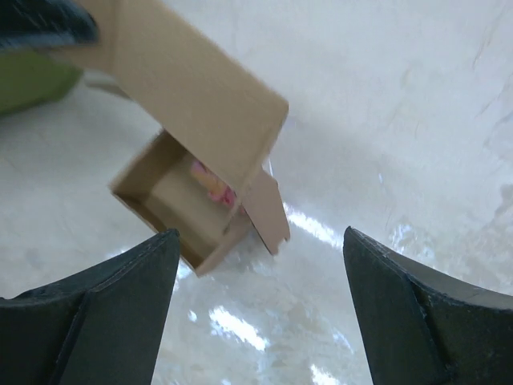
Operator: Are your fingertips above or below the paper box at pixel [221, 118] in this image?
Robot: Below.
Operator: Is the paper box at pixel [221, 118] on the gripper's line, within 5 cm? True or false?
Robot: True.
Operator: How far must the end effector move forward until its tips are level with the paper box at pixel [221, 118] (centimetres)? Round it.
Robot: 5
